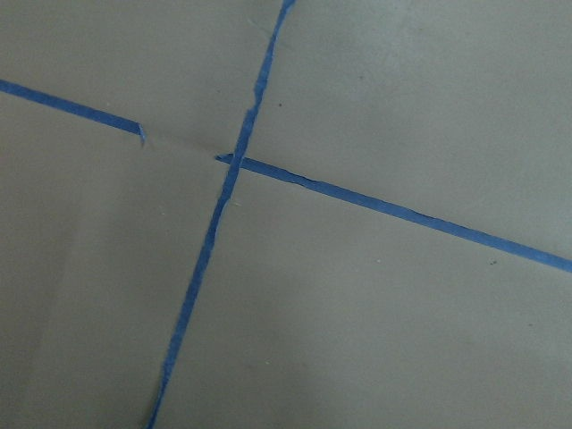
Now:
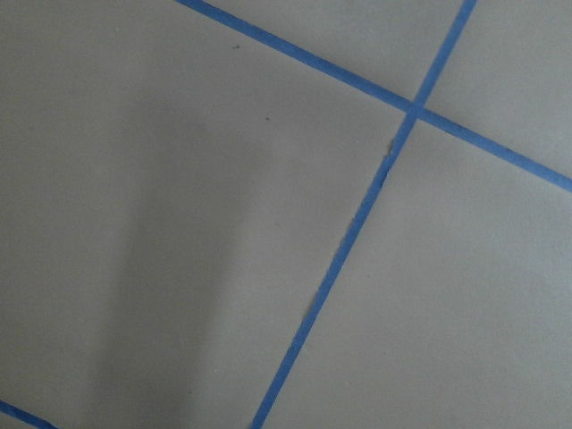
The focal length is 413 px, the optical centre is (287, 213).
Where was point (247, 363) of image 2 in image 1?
out of view
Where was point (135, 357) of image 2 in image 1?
out of view
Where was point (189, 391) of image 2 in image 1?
out of view
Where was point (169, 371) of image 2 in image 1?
out of view
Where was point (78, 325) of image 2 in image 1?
out of view
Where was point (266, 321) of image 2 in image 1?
out of view
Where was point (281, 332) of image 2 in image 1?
out of view
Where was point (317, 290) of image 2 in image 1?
out of view
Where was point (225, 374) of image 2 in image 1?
out of view
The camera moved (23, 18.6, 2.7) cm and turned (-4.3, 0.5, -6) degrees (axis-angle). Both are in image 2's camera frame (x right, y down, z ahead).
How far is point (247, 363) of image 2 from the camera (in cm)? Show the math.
In image 1: out of view, so can't triangulate
Estimated depth: about 36.8 cm
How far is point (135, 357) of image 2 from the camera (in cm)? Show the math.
In image 1: out of view, so can't triangulate
Estimated depth: about 36.8 cm
